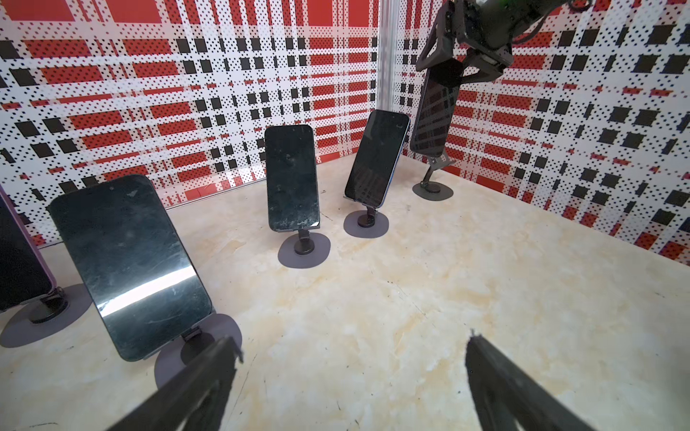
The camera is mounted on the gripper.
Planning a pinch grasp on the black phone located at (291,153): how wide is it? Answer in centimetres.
7.1
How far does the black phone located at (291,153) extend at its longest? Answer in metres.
0.145
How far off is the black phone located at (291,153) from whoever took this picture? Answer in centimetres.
35.5
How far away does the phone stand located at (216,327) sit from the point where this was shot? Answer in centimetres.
28.8
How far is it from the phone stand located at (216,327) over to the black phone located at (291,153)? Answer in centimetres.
23.0
